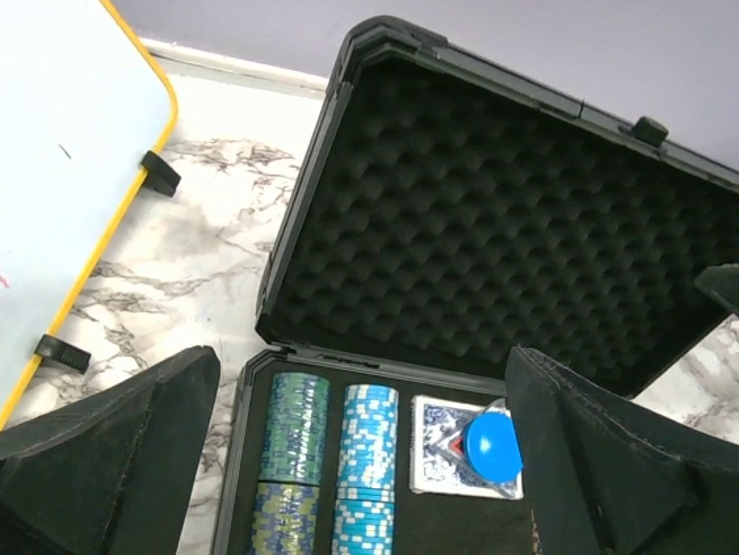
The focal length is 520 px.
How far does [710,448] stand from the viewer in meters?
0.073

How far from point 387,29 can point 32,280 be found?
0.833 ft

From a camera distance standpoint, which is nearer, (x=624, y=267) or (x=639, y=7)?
(x=624, y=267)

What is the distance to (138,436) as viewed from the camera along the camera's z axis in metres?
0.100

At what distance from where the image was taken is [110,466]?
0.296 feet

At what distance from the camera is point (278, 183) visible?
46.7cm

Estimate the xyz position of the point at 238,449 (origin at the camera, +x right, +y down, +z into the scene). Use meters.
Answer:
(-0.082, 0.108, 0.321)

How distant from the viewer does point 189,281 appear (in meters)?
0.402

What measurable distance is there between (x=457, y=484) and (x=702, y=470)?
0.323 metres

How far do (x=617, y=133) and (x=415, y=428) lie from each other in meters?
0.229

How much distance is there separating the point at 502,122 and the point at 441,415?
209 mm

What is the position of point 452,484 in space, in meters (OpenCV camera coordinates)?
(0.058, 0.146, 0.355)

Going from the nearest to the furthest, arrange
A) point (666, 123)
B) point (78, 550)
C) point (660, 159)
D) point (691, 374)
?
point (78, 550) < point (660, 159) < point (691, 374) < point (666, 123)

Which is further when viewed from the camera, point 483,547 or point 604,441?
point 483,547

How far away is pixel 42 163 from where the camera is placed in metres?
0.315

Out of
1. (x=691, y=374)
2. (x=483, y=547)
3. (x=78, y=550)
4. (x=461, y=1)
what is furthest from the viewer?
(x=691, y=374)

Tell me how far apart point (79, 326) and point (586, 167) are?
0.350 metres

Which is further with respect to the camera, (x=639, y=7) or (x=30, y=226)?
(x=639, y=7)

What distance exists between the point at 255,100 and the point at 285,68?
0.056 meters

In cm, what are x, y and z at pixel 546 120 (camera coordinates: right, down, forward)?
(9.7, -8.6, 28.0)

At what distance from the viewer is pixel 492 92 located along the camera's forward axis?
10.46 inches

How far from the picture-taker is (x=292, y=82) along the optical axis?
0.517 meters

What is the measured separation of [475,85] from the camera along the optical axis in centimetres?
25.4
